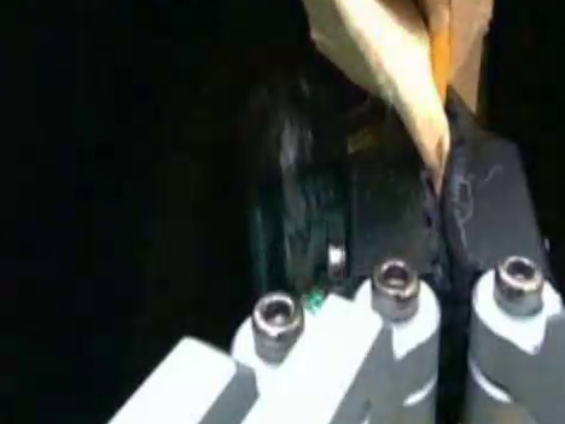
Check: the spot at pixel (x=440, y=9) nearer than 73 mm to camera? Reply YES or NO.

NO

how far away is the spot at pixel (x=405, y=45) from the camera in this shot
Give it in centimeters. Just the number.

10.8

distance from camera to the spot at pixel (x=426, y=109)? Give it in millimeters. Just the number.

109

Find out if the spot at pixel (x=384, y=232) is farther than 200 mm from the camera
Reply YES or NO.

NO

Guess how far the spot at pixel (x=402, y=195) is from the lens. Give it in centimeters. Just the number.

10.8

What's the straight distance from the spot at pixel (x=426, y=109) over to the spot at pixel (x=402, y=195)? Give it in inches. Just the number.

0.5

